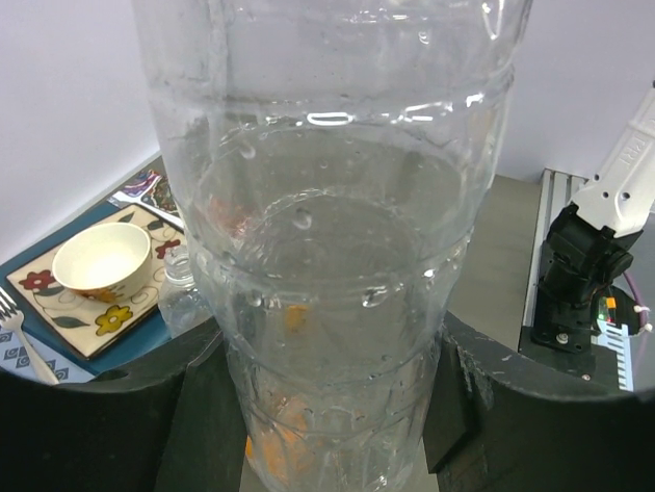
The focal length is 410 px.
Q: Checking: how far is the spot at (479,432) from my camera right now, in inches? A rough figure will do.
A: 3
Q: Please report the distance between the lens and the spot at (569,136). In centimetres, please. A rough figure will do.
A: 73
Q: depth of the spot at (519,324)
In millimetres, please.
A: 536
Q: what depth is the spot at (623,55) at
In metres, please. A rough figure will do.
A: 0.62
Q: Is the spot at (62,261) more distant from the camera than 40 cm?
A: Yep
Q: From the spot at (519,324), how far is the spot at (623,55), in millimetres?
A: 457
